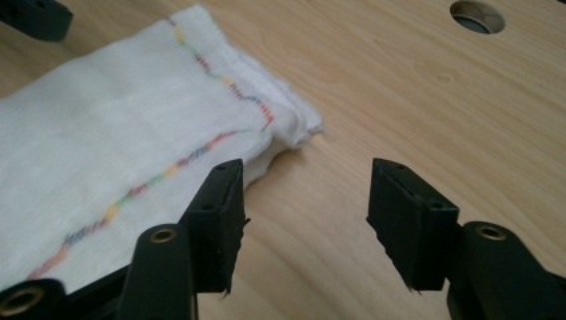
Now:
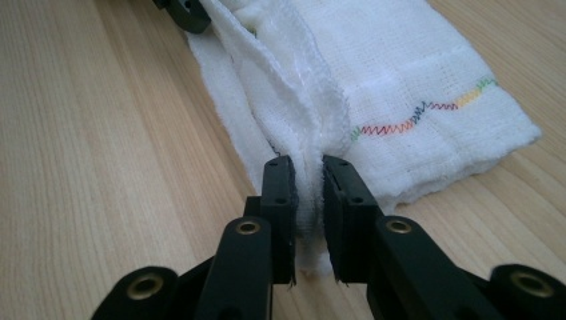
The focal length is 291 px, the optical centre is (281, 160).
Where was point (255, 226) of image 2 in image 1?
on the gripper
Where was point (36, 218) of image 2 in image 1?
out of view
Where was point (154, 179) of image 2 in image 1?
out of view
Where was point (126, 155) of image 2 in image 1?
out of view
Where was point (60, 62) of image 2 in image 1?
out of view
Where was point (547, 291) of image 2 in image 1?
on the gripper
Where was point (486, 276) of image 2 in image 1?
out of view
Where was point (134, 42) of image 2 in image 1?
out of view
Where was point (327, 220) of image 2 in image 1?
on the gripper
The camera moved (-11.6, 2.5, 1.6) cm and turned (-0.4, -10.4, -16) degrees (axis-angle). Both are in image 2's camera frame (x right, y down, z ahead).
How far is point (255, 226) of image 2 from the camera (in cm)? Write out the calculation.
Match in image 1: it moves with the camera, so can't triangulate
Estimated depth ~ 6.9 cm
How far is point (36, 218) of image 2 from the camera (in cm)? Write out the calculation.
Match in image 1: out of view, so can't triangulate
Estimated depth ~ 12.3 cm
